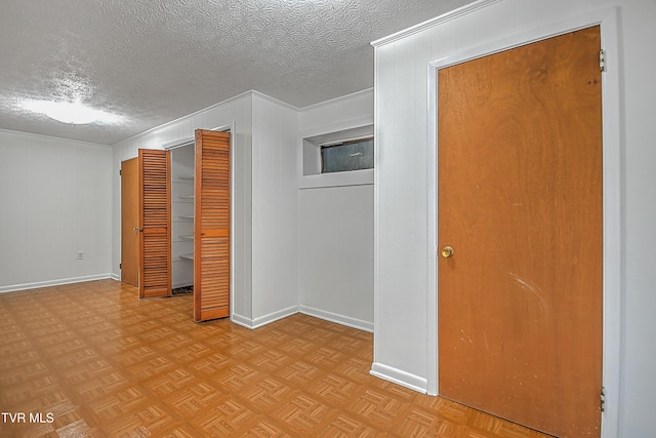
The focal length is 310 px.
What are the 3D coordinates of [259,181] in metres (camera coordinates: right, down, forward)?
(-0.72, -0.40, 3.30)

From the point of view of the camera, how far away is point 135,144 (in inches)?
199

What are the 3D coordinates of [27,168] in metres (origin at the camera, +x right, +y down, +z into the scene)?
(-4.60, -0.77, 4.78)

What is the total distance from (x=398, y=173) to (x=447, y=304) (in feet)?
3.00

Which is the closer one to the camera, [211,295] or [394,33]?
[394,33]

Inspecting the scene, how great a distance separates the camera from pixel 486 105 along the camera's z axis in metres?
1.84

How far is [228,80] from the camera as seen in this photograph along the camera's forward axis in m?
2.92

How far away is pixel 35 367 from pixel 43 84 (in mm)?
2501

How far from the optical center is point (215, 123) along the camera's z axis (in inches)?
144

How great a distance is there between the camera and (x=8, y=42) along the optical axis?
220 centimetres

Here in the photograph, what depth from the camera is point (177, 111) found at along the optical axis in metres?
3.80

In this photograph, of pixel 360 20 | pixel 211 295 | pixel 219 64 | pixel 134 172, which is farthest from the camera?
pixel 134 172

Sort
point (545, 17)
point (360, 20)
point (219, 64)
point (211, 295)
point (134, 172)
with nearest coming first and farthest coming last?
point (545, 17) → point (360, 20) → point (219, 64) → point (211, 295) → point (134, 172)

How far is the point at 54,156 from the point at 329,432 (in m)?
5.93

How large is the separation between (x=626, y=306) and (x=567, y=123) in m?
0.91

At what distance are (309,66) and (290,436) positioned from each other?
262 cm

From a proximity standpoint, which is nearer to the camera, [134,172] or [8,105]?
[8,105]

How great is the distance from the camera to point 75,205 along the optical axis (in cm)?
525

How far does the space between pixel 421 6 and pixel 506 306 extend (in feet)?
5.95

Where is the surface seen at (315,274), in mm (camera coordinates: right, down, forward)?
(-148, 637, 3600)

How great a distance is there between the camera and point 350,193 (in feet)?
10.8

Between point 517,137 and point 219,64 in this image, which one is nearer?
point 517,137

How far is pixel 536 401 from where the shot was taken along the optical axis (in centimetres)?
167
